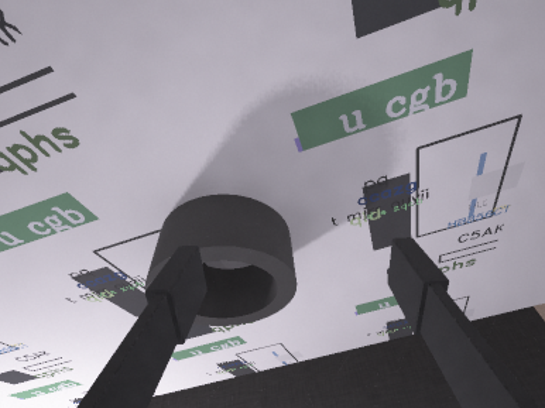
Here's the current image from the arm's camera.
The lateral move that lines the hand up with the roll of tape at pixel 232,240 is 1.5 inches to the left.
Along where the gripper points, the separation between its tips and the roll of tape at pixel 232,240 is 1.7 inches.
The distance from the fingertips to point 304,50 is 4.2 inches.
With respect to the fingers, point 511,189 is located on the right.
